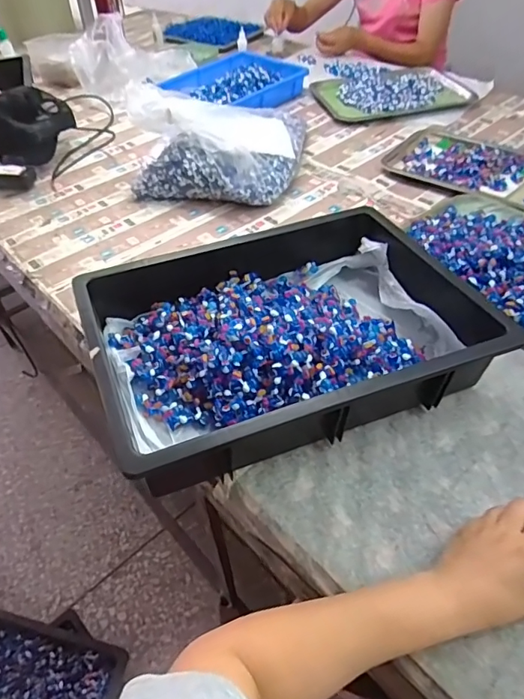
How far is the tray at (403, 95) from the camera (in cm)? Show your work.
Opposite edges: (319, 103), (460, 83)
Real size ≈ 36.7 cm
Size in pixels = √((460 − 319)² + (103 − 83)²) = 142 px
Focal length ≈ 480 px
Depth = focal length × real size / size in pixels = 480 × 36.7 / 142 = 124.1 cm
